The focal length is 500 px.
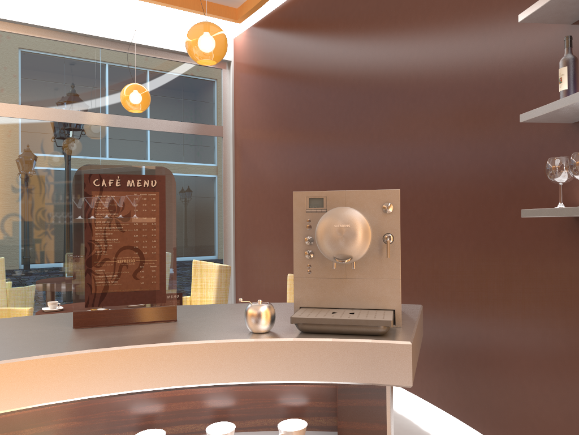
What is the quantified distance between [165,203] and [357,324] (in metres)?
0.60

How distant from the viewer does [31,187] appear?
17.7 feet

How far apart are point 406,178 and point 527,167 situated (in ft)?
4.00

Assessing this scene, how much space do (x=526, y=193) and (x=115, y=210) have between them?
2.11 meters

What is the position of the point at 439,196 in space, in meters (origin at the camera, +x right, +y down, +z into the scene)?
(1.01, -0.14, 3.37)

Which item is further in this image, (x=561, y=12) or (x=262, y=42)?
(x=262, y=42)

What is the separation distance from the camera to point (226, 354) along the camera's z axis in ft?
3.67

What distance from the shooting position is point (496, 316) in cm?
283

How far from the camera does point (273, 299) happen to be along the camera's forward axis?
5753 millimetres

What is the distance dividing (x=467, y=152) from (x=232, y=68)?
4278 mm

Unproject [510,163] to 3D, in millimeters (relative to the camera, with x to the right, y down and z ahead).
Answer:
(1194, -292, 2711)

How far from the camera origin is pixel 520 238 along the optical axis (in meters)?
2.63

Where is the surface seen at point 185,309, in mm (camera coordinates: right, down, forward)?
(-315, 279, 1521)

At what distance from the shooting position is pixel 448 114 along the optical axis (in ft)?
10.7

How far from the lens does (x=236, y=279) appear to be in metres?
6.57

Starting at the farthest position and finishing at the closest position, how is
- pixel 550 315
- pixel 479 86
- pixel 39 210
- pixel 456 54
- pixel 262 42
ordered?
pixel 262 42, pixel 39 210, pixel 456 54, pixel 479 86, pixel 550 315

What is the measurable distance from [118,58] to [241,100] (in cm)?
154

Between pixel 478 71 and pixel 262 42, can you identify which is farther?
pixel 262 42

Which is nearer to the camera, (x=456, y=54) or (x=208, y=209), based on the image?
(x=456, y=54)

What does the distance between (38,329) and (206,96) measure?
5592 mm

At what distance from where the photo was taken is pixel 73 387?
1023mm

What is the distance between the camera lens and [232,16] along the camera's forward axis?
6.14 meters

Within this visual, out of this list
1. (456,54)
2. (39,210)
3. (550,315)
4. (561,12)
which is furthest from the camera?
(39,210)
